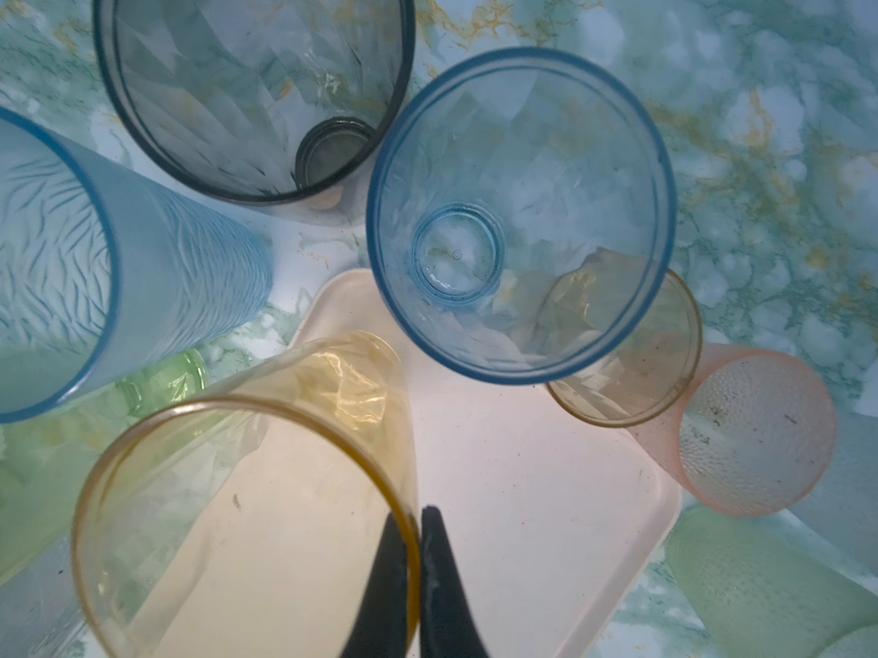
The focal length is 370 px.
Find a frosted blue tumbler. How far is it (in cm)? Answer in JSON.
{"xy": [473, 284], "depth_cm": 23.9}
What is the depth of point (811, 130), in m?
0.229
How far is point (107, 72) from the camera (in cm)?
9.6
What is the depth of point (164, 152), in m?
0.100
